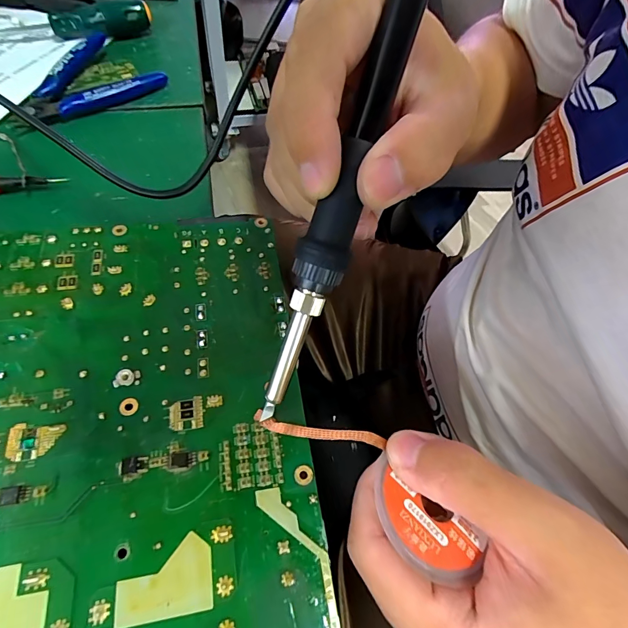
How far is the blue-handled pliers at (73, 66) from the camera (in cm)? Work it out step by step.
Edge pixels: (37, 120), (158, 71)
Real span across the view ≈ 10.7 cm
Span in pixels = √((158 − 37)² + (120 − 71)²) = 131 px
Focal length ≈ 370 px
Depth = focal length × real span ÷ span in pixels = 370 × 10.7 ÷ 131 = 30.2 cm
